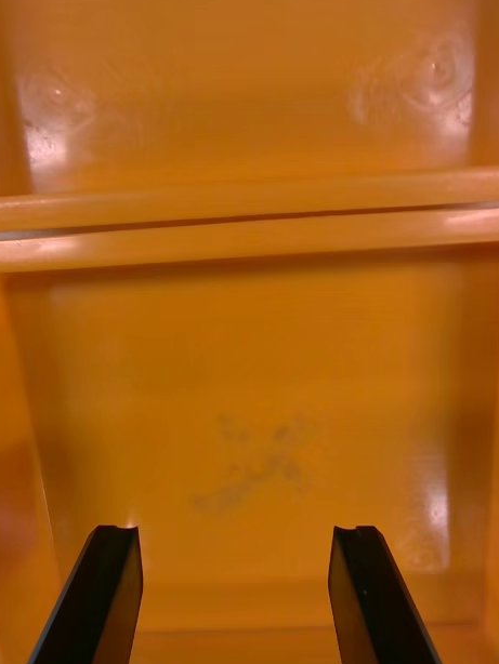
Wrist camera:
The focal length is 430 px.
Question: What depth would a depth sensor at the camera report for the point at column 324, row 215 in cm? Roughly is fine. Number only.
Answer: 19

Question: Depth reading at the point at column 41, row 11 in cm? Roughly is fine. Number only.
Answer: 22

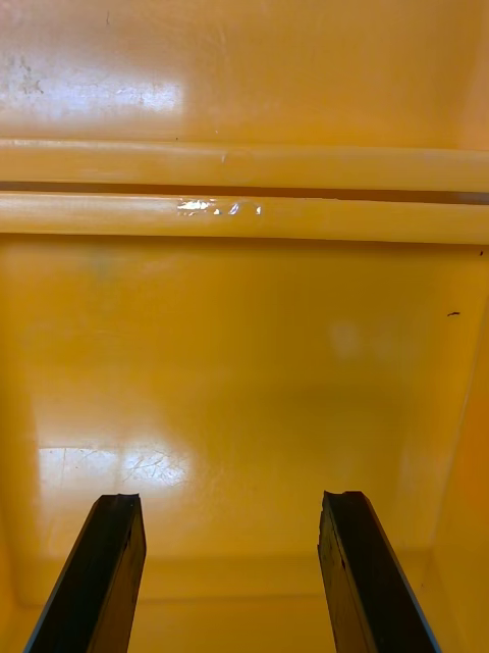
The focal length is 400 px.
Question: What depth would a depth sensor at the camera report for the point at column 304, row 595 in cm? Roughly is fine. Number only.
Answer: 30

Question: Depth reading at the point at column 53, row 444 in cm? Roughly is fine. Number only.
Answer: 25

